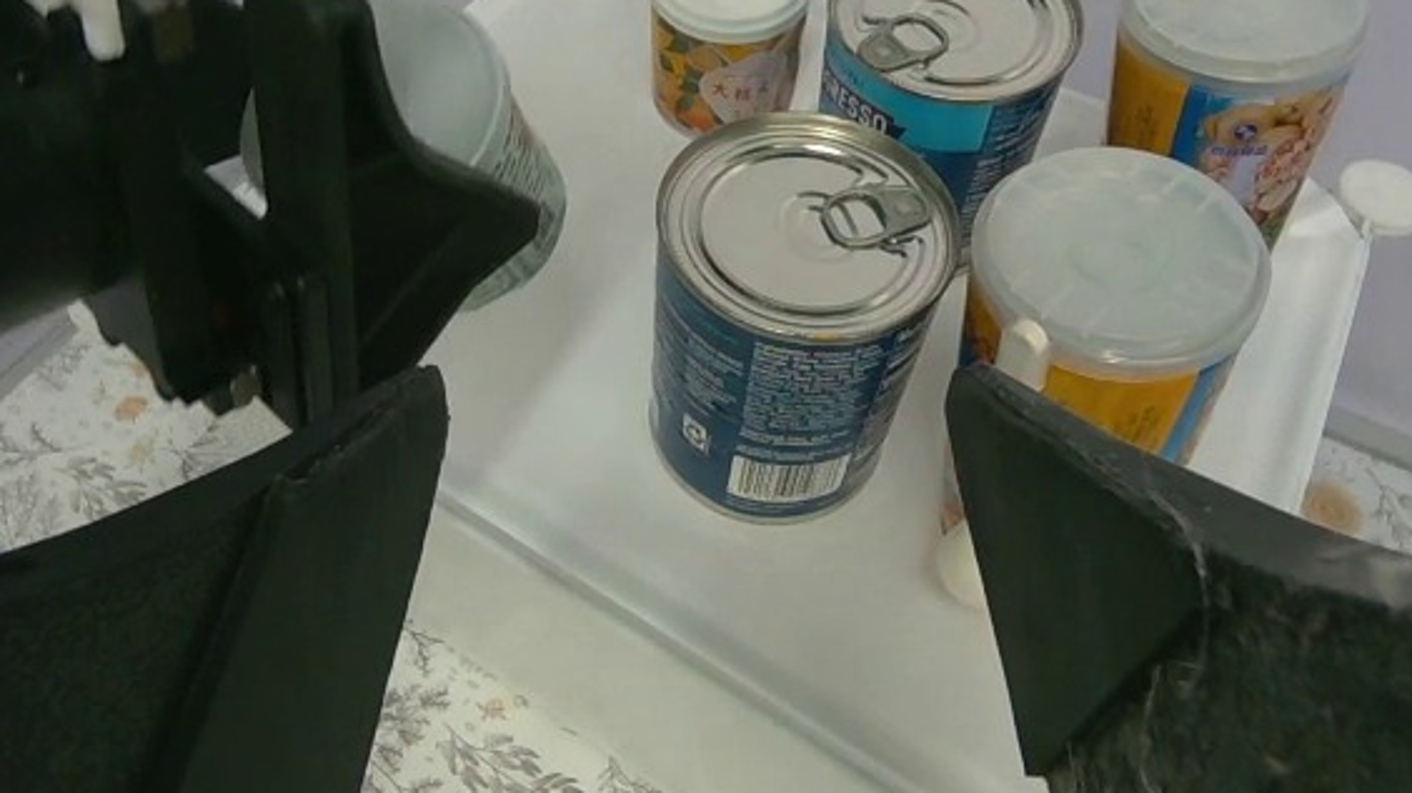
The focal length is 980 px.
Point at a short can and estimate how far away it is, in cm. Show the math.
Position in the image: (1240, 31)
Edges: (1121, 24), (1335, 107)
Apparent size = sqrt((1335 - 1121)^2 + (107 - 24)^2) = 230 px
Actual size ≈ 6.3 cm
Depth = focal length * actual size / apparent size = 980 * 6.3 / 230 = 26.8 cm
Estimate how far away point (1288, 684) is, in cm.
6.2
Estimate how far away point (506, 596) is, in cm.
36.7
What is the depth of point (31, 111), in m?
0.16
